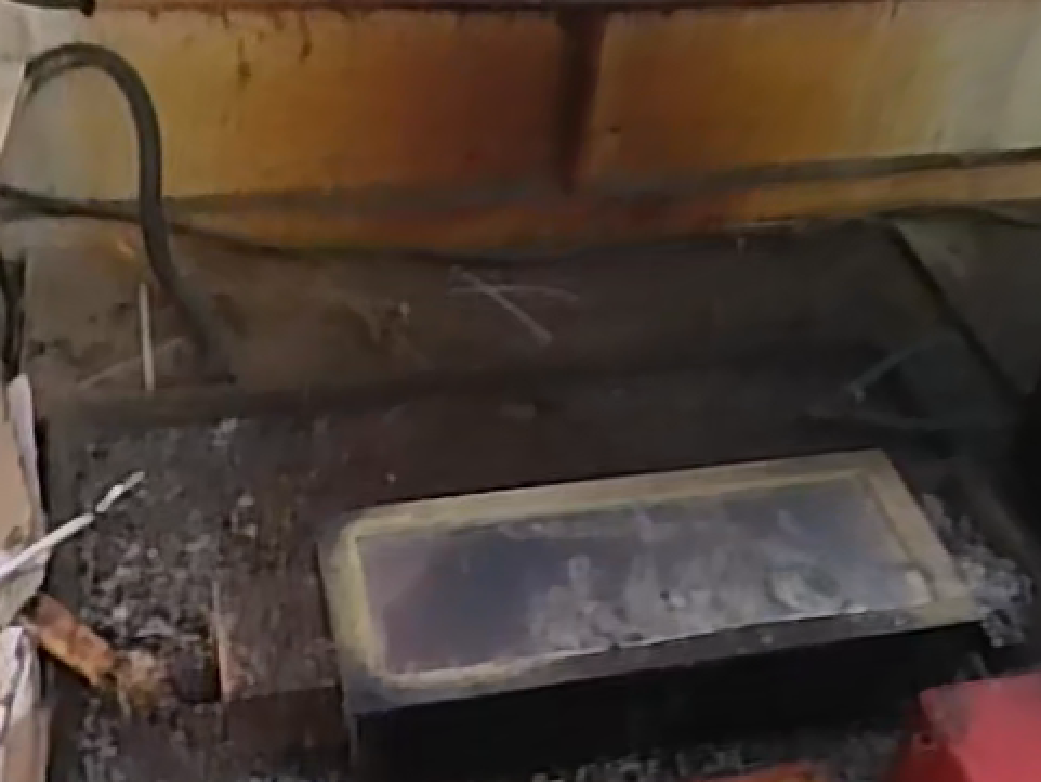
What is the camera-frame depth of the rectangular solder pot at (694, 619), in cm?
72.1
